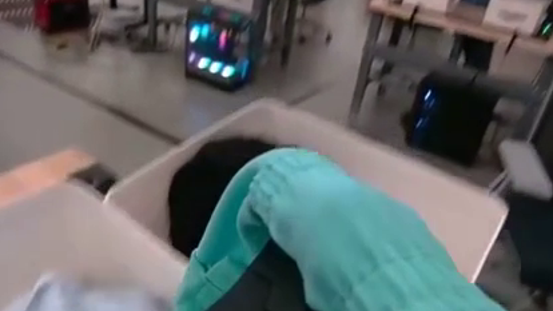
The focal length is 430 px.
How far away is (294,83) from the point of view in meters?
3.78

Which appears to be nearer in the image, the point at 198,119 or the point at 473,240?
the point at 473,240

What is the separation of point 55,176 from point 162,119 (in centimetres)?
212.6

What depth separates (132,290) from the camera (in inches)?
18.81

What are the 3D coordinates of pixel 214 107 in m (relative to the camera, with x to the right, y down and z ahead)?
(-0.458, -0.354, 3.183)

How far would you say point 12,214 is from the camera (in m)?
0.43

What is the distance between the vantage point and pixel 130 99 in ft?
10.23

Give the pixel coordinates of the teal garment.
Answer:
(329,255)

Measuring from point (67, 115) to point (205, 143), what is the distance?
8.434 feet

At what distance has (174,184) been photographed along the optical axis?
21.70 inches

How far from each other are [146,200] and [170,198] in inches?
1.34

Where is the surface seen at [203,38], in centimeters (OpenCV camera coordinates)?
(-58.8, -94.8, 348.5)

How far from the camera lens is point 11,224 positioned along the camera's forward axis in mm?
428

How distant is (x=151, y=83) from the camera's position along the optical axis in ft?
11.13

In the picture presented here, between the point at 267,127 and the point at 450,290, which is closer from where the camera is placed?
the point at 450,290

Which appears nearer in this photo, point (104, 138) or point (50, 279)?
point (50, 279)

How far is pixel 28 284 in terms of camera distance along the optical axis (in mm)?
460

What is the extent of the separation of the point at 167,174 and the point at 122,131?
7.707 ft
